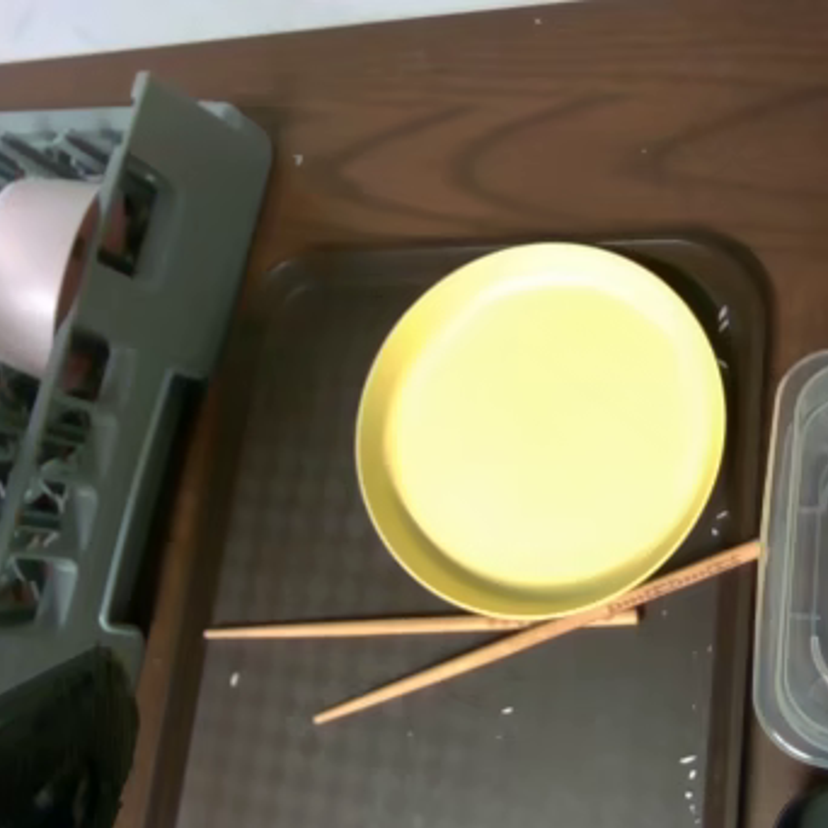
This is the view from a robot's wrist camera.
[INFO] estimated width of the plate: 18.4 centimeters
